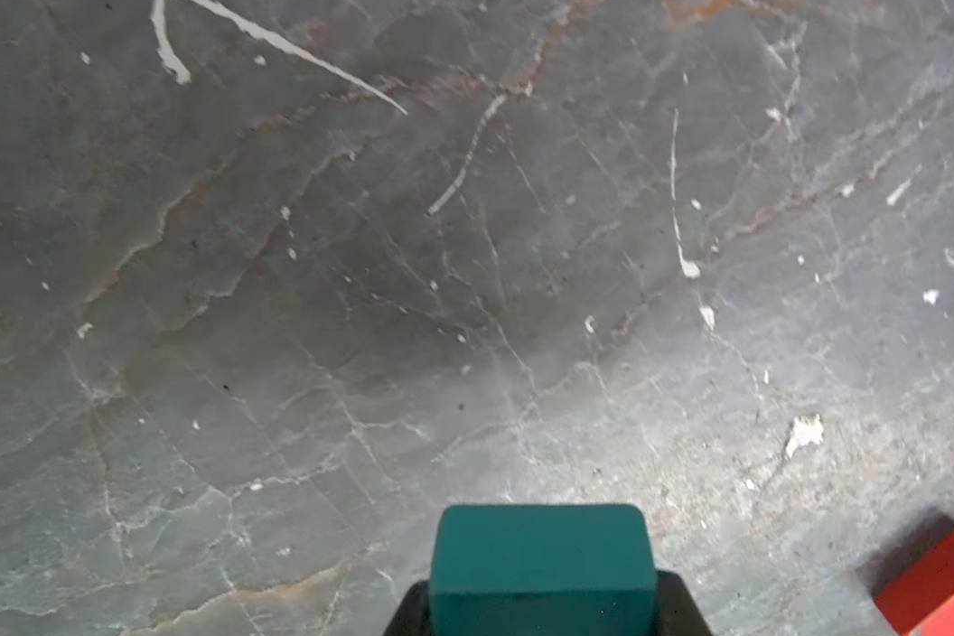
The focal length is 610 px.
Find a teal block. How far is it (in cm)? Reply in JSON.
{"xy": [542, 576], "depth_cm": 7.8}
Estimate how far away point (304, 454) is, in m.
0.16
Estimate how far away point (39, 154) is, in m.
0.16
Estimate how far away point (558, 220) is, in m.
0.15
